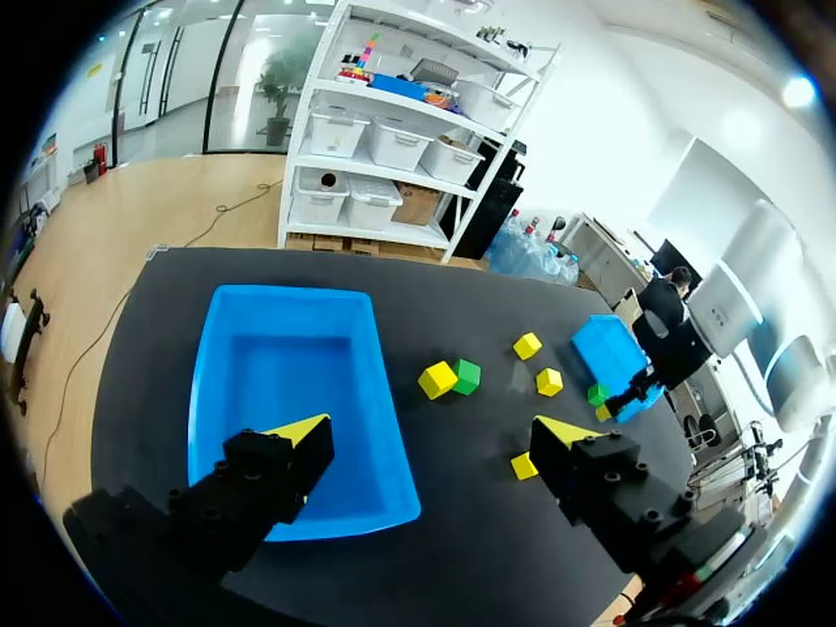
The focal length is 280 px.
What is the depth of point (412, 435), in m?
0.279
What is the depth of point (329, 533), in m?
0.133
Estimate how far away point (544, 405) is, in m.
0.385
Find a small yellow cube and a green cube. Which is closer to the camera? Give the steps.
Small yellow cube: pixel (524, 469), depth ≈ 28.1 cm
Green cube: pixel (468, 372), depth ≈ 33.5 cm
Compare the depths: 28.1 < 33.5
Closer: small yellow cube
